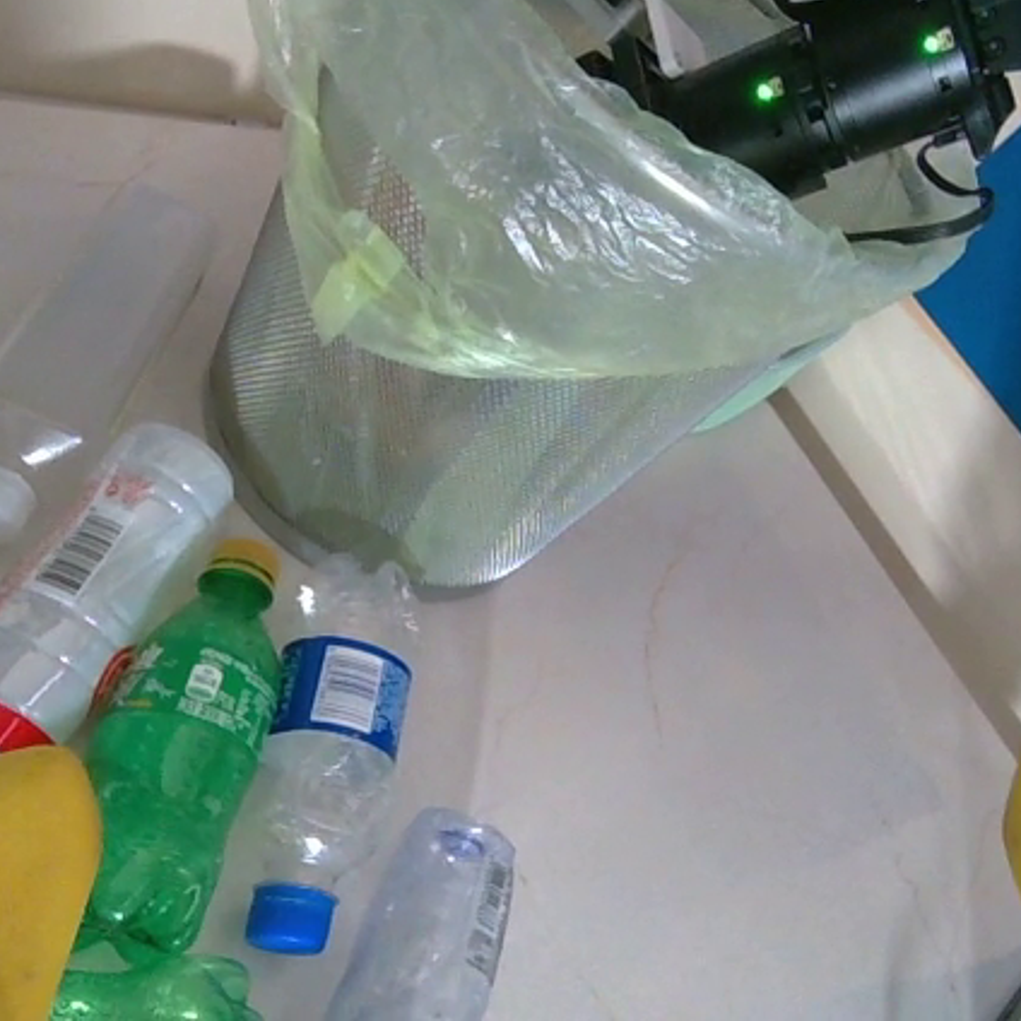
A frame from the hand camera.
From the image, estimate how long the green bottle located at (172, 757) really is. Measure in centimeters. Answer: Around 16 centimeters.
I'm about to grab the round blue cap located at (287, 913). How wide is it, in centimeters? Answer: Around 3 centimeters.
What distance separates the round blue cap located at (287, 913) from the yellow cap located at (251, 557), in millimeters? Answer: Around 143 millimeters.
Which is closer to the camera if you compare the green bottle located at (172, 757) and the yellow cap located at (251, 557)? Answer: The green bottle.
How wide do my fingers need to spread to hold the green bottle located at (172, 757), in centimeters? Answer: Around 6 centimeters.
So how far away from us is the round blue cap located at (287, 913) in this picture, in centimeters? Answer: Around 34 centimeters.
